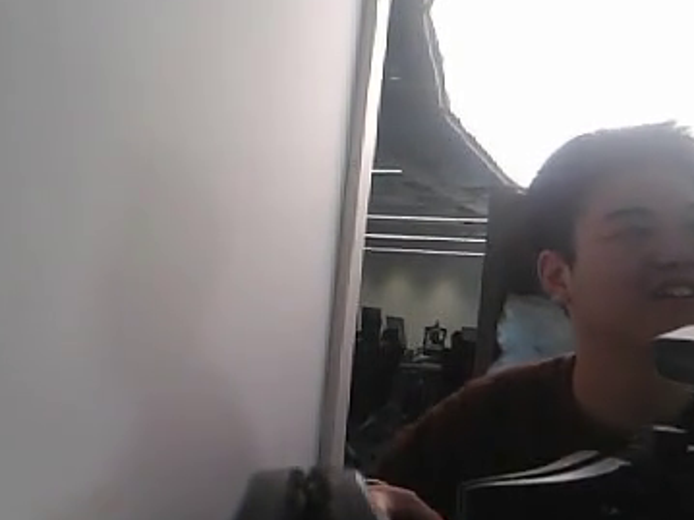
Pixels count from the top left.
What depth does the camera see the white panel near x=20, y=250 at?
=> 3.2 ft
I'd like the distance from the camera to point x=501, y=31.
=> 6.1 ft
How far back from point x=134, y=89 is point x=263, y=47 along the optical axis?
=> 0.8 ft
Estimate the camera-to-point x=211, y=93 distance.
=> 4.1 ft
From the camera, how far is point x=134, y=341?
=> 3.8 ft
